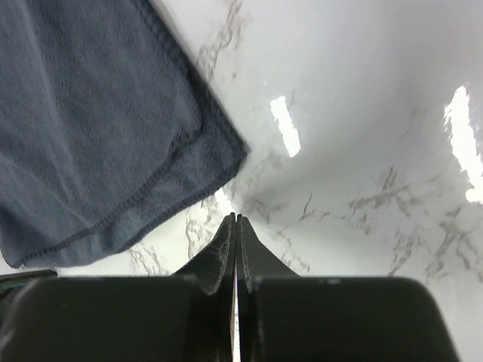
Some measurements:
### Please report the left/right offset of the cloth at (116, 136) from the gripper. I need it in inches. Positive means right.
-3

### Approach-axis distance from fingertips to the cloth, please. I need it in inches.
2

